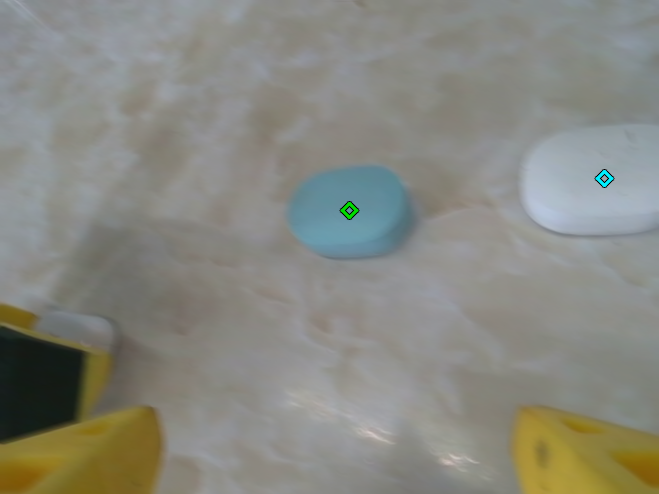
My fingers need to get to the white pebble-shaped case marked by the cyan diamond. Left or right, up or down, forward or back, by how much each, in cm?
10.2 to the right; 3.1 up; 9.2 forward
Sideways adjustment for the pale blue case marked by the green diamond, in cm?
0.7 to the right
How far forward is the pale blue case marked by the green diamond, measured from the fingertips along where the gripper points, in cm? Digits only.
12.3
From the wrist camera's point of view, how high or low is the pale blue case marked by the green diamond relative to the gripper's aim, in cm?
0.8 up
